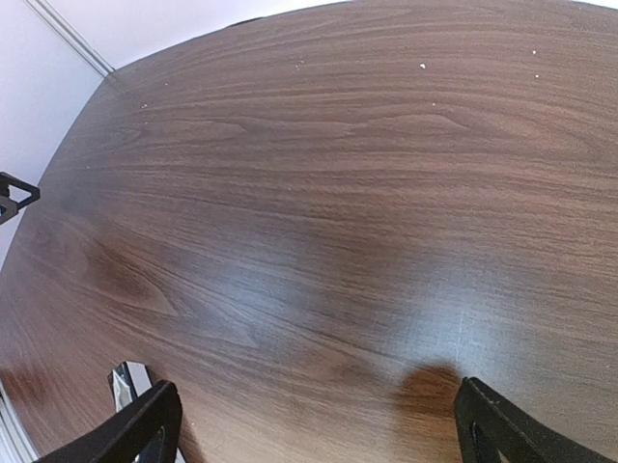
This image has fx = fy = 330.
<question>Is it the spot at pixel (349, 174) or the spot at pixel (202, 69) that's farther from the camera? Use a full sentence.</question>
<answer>Seen from the camera, of the spot at pixel (349, 174) and the spot at pixel (202, 69) the further one is the spot at pixel (202, 69).</answer>
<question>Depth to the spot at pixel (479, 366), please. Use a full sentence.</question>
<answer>From the lens, the spot at pixel (479, 366) is about 15.7 centimetres away.</answer>
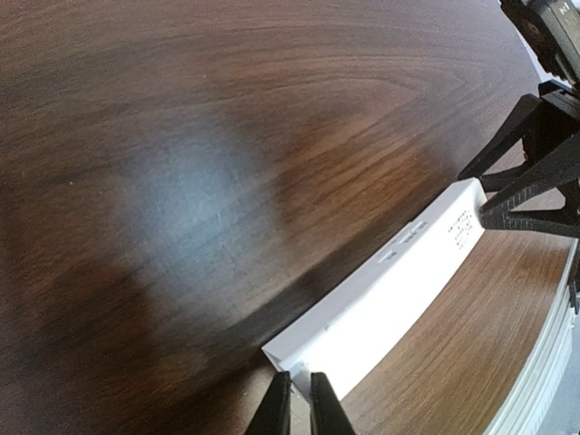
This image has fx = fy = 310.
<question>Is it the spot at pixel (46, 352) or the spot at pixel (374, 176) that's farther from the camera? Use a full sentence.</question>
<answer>Seen from the camera, of the spot at pixel (46, 352) and the spot at pixel (374, 176) the further one is the spot at pixel (374, 176).</answer>
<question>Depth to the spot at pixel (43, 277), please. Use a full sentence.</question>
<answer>From the lens, the spot at pixel (43, 277) is about 8.0 centimetres away.</answer>
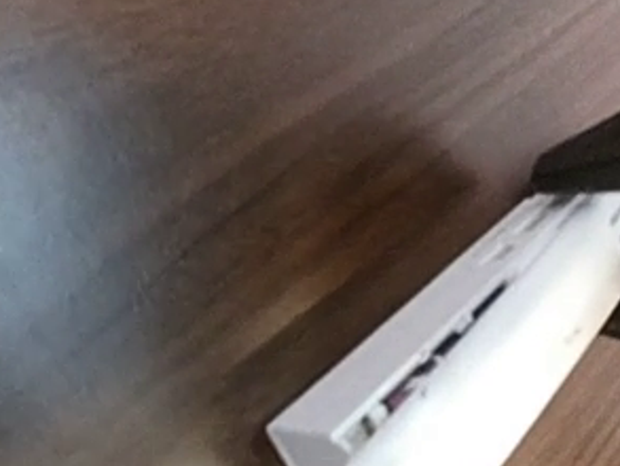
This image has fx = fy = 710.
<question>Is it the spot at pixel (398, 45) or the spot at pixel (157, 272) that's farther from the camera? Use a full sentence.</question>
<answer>Seen from the camera, of the spot at pixel (398, 45) and the spot at pixel (157, 272) the further one is the spot at pixel (398, 45).</answer>
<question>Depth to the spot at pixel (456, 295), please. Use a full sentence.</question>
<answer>From the lens, the spot at pixel (456, 295) is about 14.8 centimetres away.</answer>
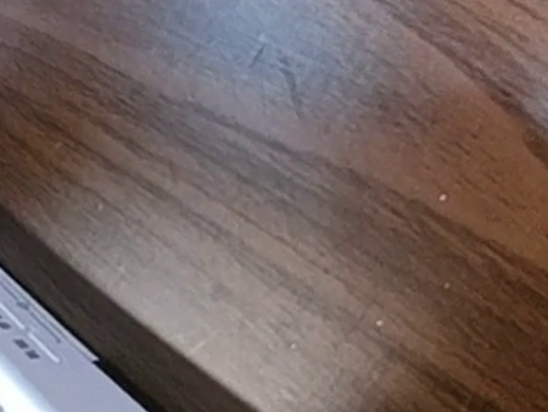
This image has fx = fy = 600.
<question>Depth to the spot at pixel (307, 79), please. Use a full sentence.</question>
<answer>From the lens, the spot at pixel (307, 79) is about 10.1 centimetres away.</answer>
